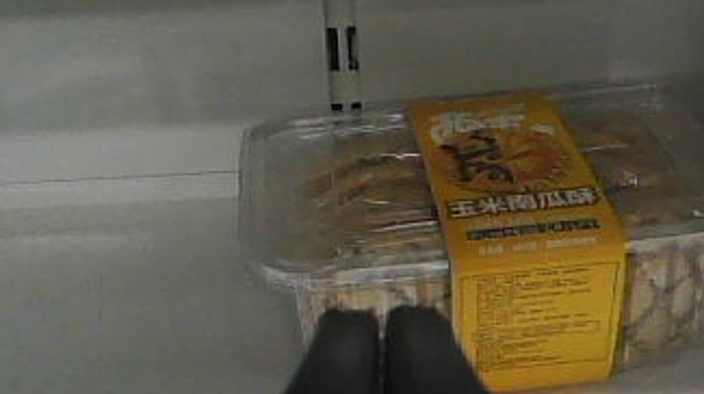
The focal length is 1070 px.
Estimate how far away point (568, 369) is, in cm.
47.5
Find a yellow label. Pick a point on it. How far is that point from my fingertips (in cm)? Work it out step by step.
Where the fingertips would meet: pixel (383, 387), depth: about 12.0 cm
Yellow label: pixel (531, 228), depth: about 44.1 cm
Forward = object depth - fingertip depth = 44.1 - 12.0 = 32.1 cm
Right of the fingertips: about 6.1 cm
Down from the fingertips: about 1.4 cm
Distance = sqrt(forward^2 + right^2 + down^2) = sqrt(32.1^2 + 6.1^2 + 1.4^2) = 32.7 cm
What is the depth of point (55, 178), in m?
0.660
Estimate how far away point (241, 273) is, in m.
0.592
